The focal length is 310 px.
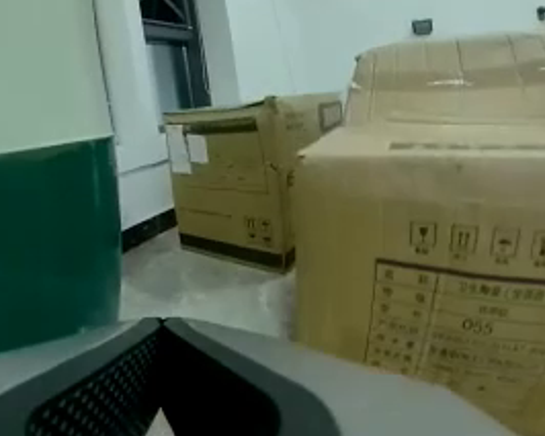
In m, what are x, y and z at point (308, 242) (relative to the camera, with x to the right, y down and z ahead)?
(0.057, 0.039, 0.514)

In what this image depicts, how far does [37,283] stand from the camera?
376 millimetres

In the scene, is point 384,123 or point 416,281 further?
point 384,123

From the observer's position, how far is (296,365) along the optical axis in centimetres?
8.6

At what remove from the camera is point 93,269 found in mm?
503

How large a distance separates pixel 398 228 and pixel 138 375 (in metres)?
0.40

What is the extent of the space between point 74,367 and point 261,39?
224.7cm

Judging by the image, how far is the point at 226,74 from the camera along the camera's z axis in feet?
5.70

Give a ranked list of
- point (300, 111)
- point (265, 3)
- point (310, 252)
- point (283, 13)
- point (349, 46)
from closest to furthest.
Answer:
point (310, 252)
point (300, 111)
point (265, 3)
point (283, 13)
point (349, 46)

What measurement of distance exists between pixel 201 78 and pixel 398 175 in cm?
171.8

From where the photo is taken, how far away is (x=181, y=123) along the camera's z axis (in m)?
0.96

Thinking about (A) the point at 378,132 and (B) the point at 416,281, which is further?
(A) the point at 378,132

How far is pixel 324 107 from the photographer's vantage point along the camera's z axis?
114.0cm

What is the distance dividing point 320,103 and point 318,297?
78.1 cm

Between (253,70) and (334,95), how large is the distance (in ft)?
2.67

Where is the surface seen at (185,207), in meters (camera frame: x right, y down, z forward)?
(-0.316, -0.034, 1.112)

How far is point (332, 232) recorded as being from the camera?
485 millimetres

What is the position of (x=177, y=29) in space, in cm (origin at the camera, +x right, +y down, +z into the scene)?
(-52.6, -115.8, 161.7)

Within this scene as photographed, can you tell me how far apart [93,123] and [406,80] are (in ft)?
3.74

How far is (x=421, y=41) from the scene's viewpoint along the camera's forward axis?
2.377ft

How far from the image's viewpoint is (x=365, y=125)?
679 mm

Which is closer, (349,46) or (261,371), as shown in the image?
(261,371)

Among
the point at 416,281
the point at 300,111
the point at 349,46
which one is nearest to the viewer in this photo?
the point at 416,281
